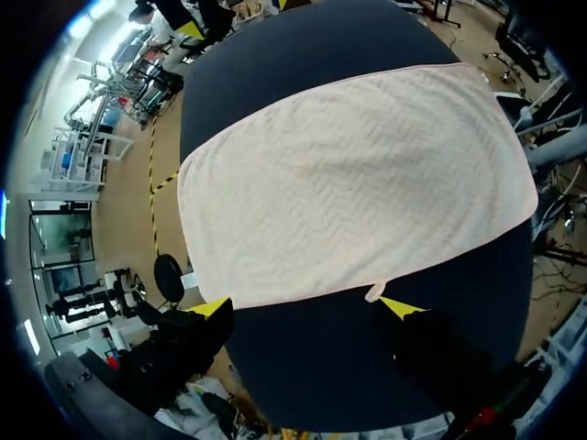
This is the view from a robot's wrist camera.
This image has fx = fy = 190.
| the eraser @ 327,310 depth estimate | Can't see any eraser |
| depth reading for the towel @ 348,182 | 10.4 inches |
